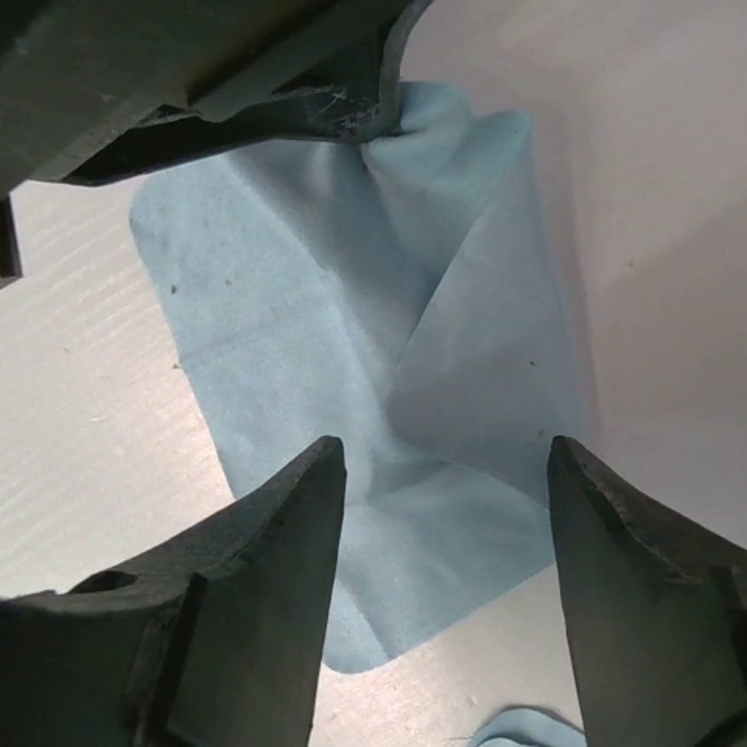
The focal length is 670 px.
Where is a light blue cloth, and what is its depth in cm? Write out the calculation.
Position in the image: (349, 265)
Edges: (215, 438), (564, 314)
Size in pixels = sqrt((564 - 215)^2 + (438 - 314)^2) = 370 px
Physical size ≈ 9.3 cm
Depth = focal length * physical size / size in pixels = 670 * 9.3 / 370 = 16.8 cm
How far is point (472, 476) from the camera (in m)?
0.160
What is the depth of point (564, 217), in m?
0.157
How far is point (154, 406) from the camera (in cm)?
17.2
